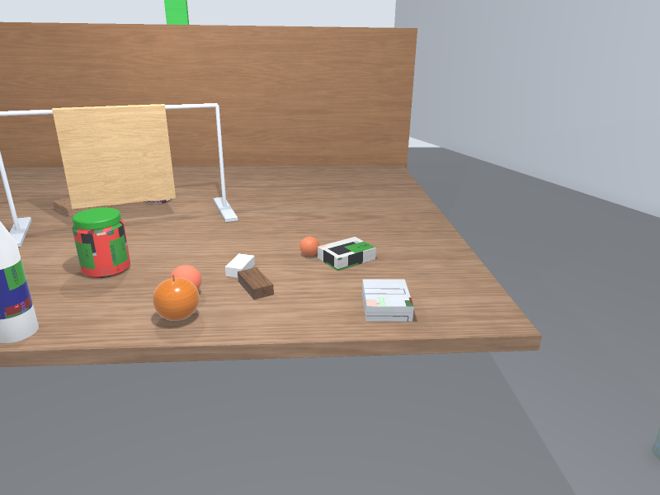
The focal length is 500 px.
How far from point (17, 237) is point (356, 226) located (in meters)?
0.727

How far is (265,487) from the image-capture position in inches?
53.85

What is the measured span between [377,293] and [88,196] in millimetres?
701

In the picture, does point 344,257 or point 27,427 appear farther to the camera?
point 27,427

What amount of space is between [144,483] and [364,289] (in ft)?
3.236

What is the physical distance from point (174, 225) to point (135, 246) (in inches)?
5.07

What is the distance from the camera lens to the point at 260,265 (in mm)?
962

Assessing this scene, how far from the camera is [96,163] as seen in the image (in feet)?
3.548

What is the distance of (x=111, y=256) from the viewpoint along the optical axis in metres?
0.893

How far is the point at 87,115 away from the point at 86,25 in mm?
585

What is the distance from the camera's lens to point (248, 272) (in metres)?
0.888

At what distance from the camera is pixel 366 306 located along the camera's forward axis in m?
0.772

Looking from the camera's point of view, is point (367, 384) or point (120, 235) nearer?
point (120, 235)

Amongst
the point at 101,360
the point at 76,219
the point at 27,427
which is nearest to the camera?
the point at 101,360

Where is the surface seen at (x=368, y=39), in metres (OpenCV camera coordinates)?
(0.117, -0.636, 1.517)

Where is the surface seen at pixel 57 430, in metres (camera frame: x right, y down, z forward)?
(-0.852, 0.571, 1.552)

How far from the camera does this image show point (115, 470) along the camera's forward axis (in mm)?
1414

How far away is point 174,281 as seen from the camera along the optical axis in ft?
2.491

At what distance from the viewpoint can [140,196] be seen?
1.141m

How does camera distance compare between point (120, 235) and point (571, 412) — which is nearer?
point (120, 235)

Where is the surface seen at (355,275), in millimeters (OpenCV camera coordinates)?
(48, 53, 926)

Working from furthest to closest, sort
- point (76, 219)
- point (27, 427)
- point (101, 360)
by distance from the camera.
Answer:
point (27, 427)
point (76, 219)
point (101, 360)

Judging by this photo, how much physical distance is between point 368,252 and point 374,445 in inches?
31.63
